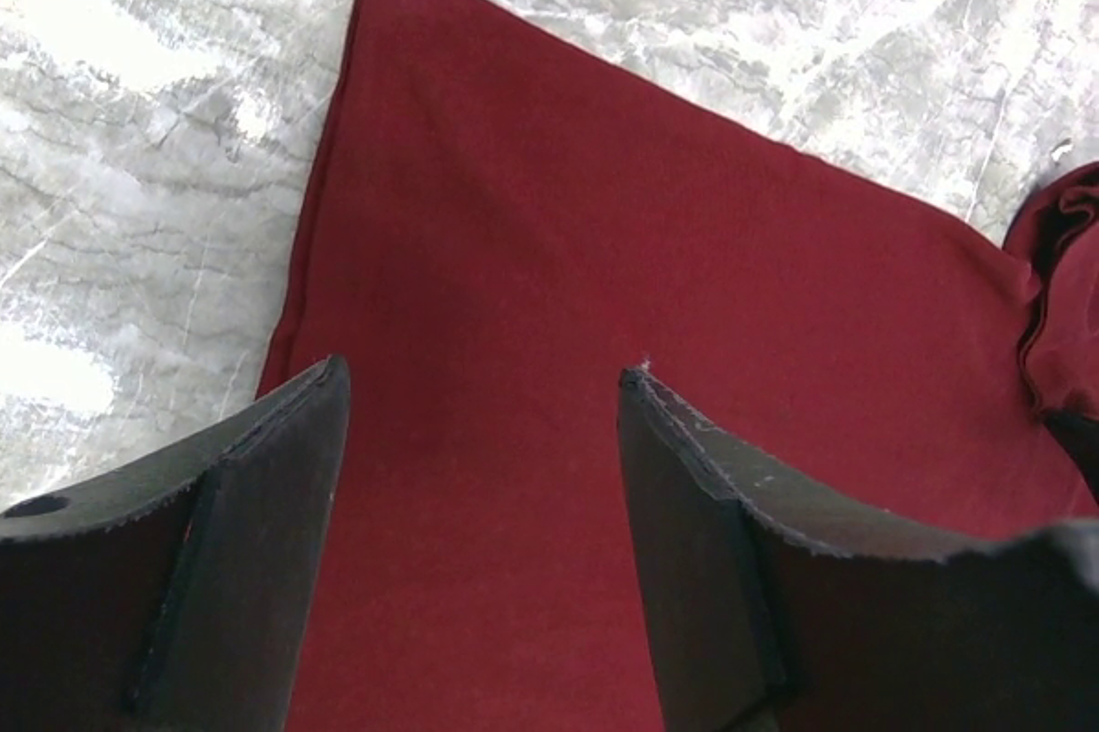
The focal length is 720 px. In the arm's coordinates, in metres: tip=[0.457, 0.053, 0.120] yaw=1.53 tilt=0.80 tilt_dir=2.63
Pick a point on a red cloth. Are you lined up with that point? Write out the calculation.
Red cloth: at (525, 222)
Spot straight below the gripper: (363, 296)
Error right in the image ≈ 0.059 m
Error up in the image ≈ 0.023 m
Image right, in the arm's axes = (cos(yaw), sin(yaw)) = (cos(1.53), sin(1.53)) = (0.041, 0.999)
Image up, in the arm's axes = (-sin(yaw), cos(yaw)) = (-0.999, 0.041)
Move = error right × image right + error up × image up = 0.059 × (0.041, 0.999) + 0.023 × (-0.999, 0.041) = (-0.021, 0.060) m
New position = tip + move = (0.457, 0.053) + (-0.021, 0.060) = (0.436, 0.113) m
Length of the move = √((-0.021)² + 0.060²) = 0.064 m
Lined up (within 0.02 m)? 0.064 ≥ 0.02, so no
